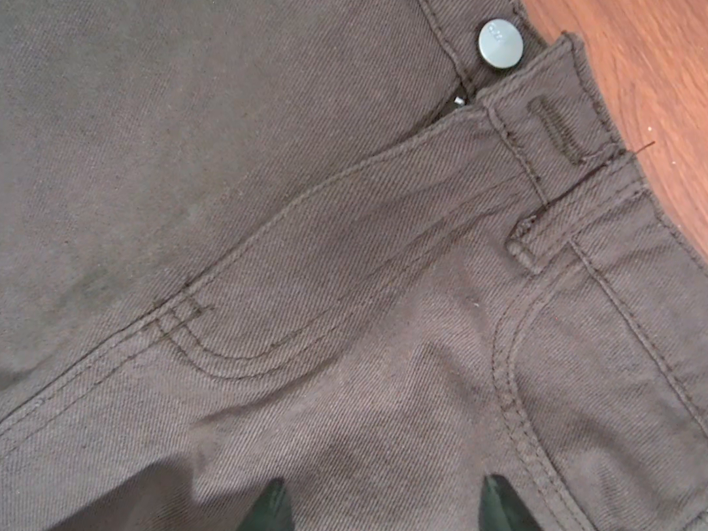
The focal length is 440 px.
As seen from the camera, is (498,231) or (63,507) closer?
(498,231)

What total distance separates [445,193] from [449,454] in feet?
0.301

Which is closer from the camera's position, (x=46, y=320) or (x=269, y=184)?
(x=269, y=184)

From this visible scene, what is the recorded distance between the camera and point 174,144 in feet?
0.562

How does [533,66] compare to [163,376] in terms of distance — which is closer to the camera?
[533,66]

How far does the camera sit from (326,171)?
163mm

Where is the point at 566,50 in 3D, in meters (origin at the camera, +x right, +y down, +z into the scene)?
(0.076, -0.072, 0.149)

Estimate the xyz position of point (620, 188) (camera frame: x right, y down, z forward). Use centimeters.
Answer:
(9.9, -2.7, 15.2)

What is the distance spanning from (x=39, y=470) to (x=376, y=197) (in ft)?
0.539

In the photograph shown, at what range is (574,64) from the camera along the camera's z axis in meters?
0.149

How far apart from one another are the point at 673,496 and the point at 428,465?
96 mm

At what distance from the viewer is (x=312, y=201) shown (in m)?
0.162

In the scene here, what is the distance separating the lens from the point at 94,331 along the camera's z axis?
189 millimetres

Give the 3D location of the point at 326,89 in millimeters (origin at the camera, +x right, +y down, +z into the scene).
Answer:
(-9, -61, 163)

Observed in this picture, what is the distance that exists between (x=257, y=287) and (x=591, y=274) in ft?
0.405

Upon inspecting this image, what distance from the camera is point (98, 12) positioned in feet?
0.565

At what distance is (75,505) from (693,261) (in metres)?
0.257

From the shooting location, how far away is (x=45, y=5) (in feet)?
0.576

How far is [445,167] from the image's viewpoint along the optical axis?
0.157 m

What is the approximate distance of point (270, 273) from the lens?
16.4cm

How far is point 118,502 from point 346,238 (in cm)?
13.3
